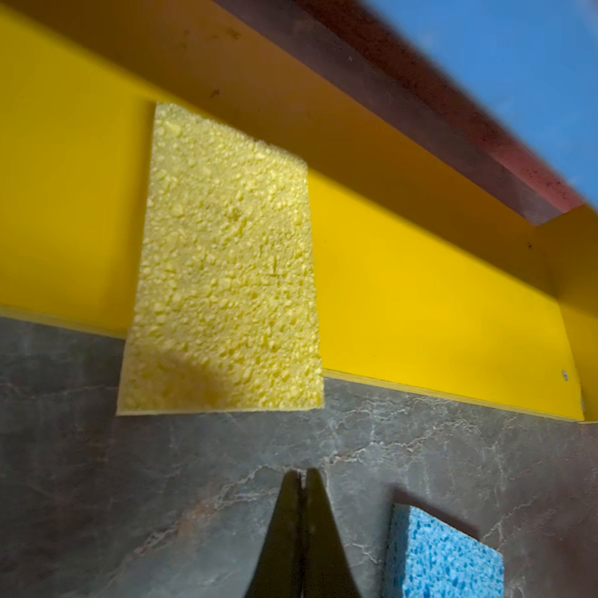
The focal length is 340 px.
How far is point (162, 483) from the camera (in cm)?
12.5
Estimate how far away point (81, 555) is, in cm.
10.7
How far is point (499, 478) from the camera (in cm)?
23.1
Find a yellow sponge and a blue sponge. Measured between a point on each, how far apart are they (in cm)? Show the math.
Yellow sponge: at (224, 333), depth ≈ 12.6 cm
Blue sponge: at (436, 563), depth ≈ 16.5 cm
Difference across the image ≈ 14.6 cm
Depth difference = 16.5 − 12.6 = 3.9 cm
Distance = √(difference across the image² + depth difference²) = √(14.6² + 3.9²) = 15.1 cm
